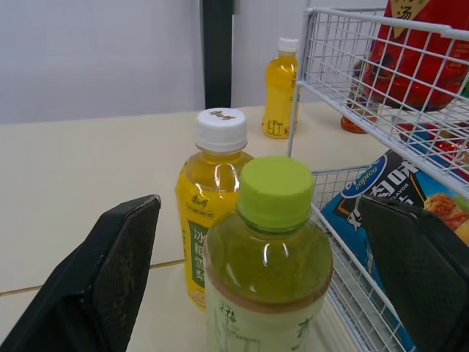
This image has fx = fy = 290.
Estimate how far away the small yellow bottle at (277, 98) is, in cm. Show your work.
True size ~ 15.6 cm
Edge pixels: (272, 138), (286, 39)
Apparent size = sqrt((286 - 272)**2 + (138 - 39)**2) = 100 px
Distance = focal length * true size / apparent size = 290 * 15.6 / 100 = 45.2 cm
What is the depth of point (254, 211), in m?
0.110
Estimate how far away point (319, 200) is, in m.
0.327
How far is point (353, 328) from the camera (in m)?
0.215
